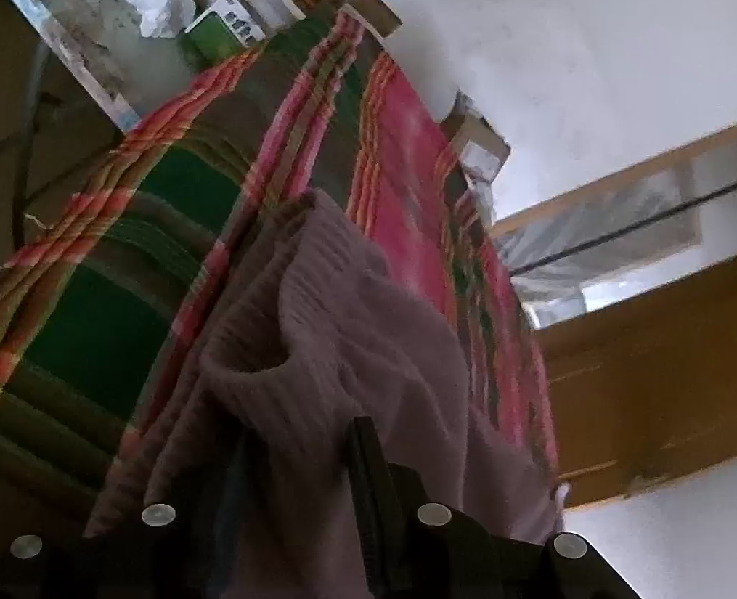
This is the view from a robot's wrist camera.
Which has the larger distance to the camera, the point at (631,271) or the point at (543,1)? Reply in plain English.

The point at (631,271) is the more distant one.

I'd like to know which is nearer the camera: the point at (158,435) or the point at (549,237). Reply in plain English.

The point at (158,435), I think.

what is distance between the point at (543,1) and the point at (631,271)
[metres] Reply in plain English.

I get 1.475 m.

